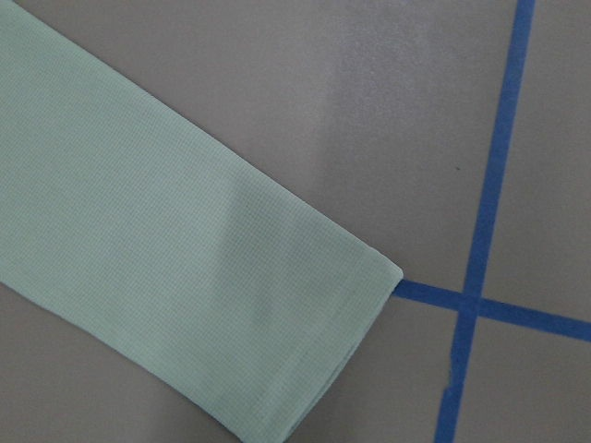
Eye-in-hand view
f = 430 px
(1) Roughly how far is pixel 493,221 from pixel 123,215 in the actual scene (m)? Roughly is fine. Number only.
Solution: 0.21
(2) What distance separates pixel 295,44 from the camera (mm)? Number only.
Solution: 256
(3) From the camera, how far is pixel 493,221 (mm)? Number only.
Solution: 236
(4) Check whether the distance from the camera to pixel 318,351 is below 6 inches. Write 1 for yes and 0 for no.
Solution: 0
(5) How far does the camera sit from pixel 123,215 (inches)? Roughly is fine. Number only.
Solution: 10
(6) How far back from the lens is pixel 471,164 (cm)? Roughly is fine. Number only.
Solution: 24
